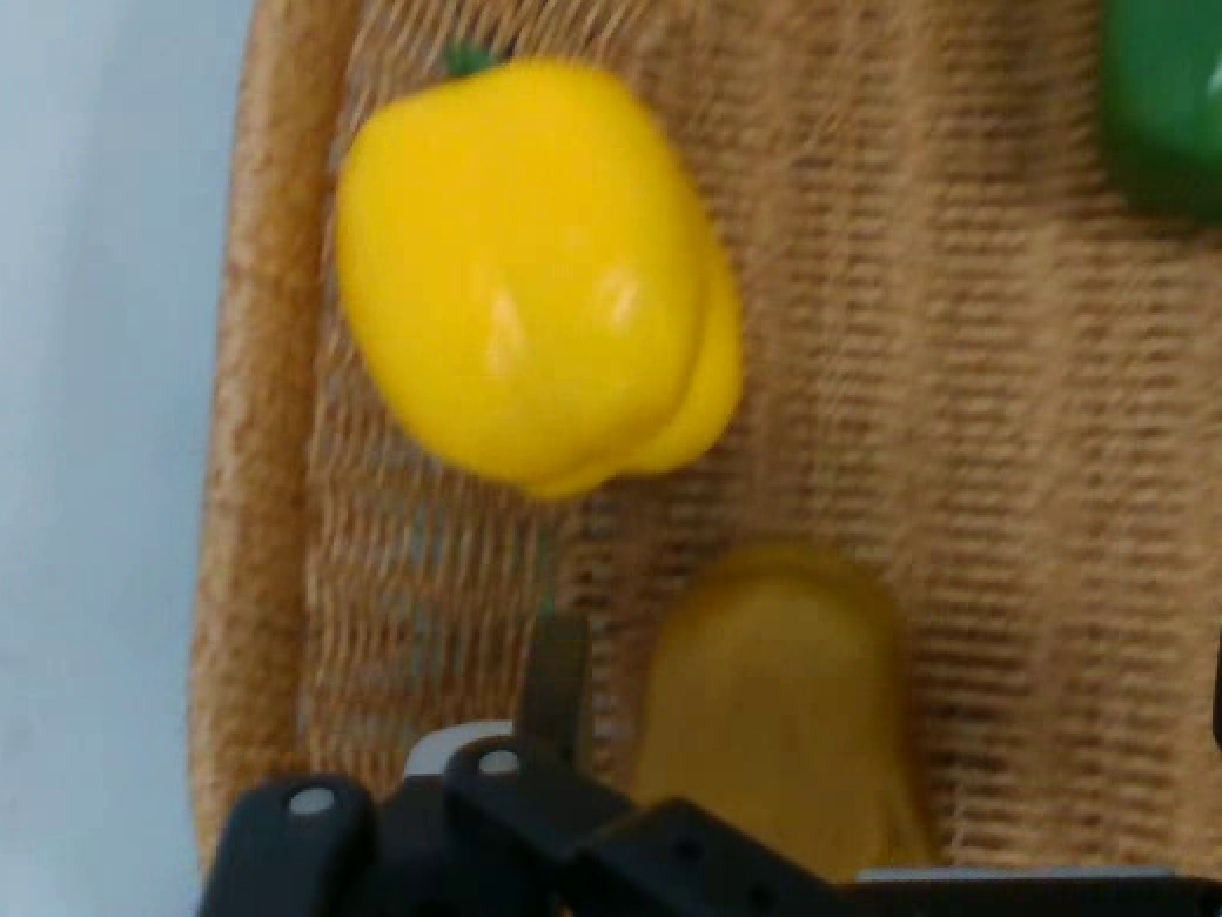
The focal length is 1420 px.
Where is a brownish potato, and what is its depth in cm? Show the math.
Position in the image: (779, 690)
Opposite edges: (639, 736), (908, 695)
Size in pixels = √((908 - 639)² + (736 - 695)²) = 272 px
True size ≈ 4.6 cm
Distance from the camera = focal length × true size / size in pixels = 1420 × 4.6 / 272 = 24.0 cm
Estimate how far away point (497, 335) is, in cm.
24.2
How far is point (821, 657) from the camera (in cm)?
23.7
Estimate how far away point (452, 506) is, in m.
0.292
